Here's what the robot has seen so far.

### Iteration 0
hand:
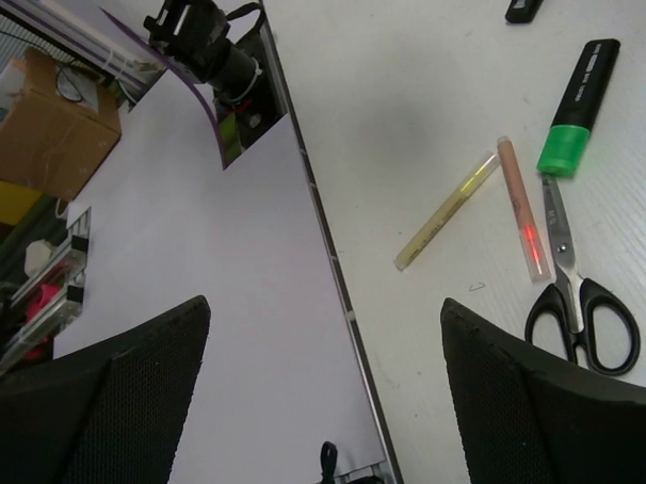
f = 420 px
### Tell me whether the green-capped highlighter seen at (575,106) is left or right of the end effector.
right

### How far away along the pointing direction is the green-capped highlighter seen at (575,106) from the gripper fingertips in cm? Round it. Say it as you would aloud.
nineteen centimetres


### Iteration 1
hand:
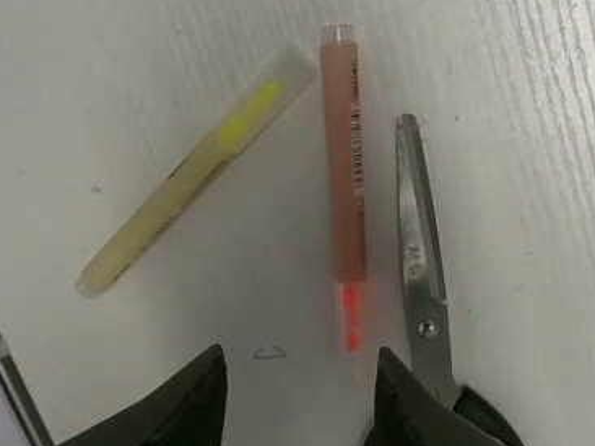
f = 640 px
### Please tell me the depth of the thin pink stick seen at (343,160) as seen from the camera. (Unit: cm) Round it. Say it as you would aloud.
twenty-one centimetres

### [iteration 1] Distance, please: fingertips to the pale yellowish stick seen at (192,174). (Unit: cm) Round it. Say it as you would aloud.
ten centimetres

